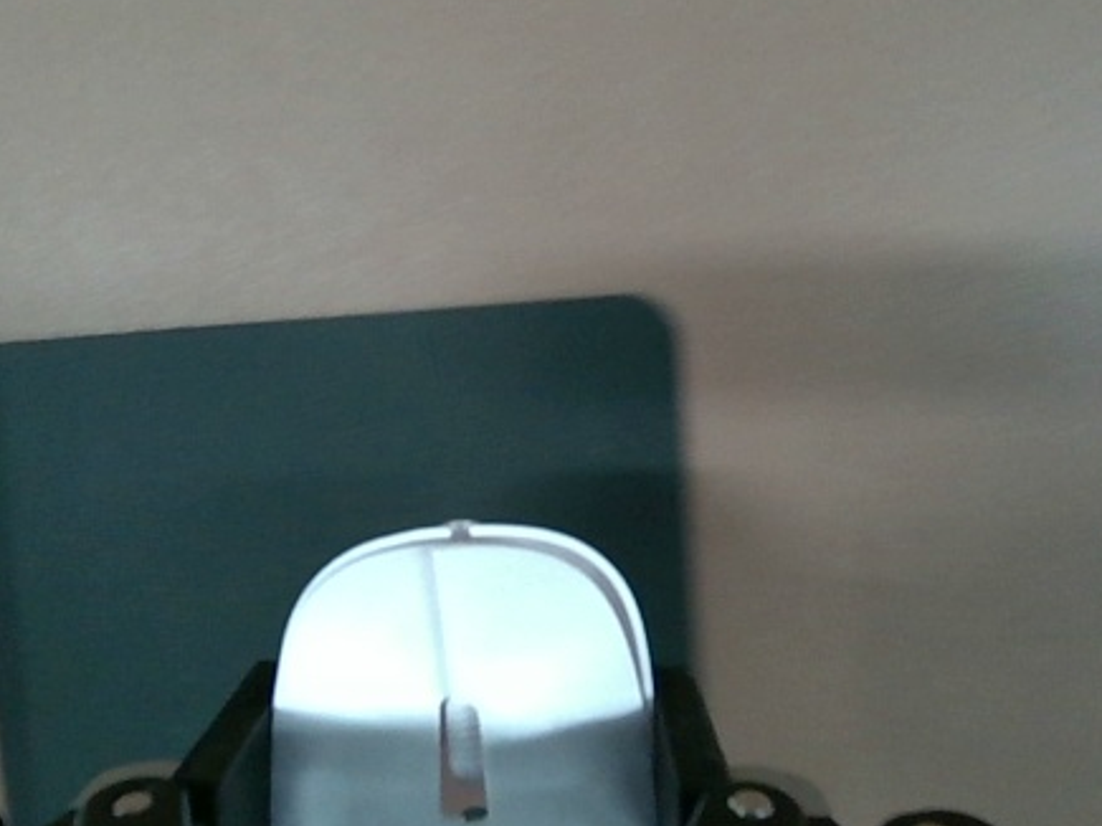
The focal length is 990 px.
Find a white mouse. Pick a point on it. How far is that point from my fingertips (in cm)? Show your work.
Where the fingertips would meet: pixel (470, 747), depth: about 16.4 cm
White mouse: pixel (464, 680), depth: about 13.4 cm
Ahead = object depth - fingertip depth = 13.4 - 16.4 = -3.0 cm
Right of the fingertips: about 0.1 cm
Down from the fingertips: about -2.1 cm
Total distance = sqrt(ahead^2 + right^2 + down^2) = sqrt((-3.0)^2 + 0.1^2 + (-2.1)^2) = 3.7 cm
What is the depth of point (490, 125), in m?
0.205
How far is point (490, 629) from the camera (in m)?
0.135
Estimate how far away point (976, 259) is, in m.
0.203
